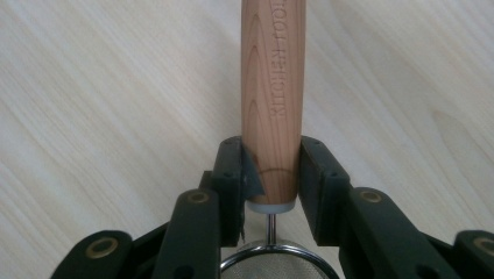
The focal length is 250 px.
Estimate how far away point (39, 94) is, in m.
0.139
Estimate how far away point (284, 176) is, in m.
0.093
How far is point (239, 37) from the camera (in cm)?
14.8
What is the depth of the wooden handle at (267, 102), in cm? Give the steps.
Actual span ≈ 2.1 cm
Endpoints: (242, 102), (302, 102)
Span in pixels = 302 − 242 = 60 px
Depth = focal length × actual span / span in pixels = 250 × 2.1 / 60 = 8.8 cm
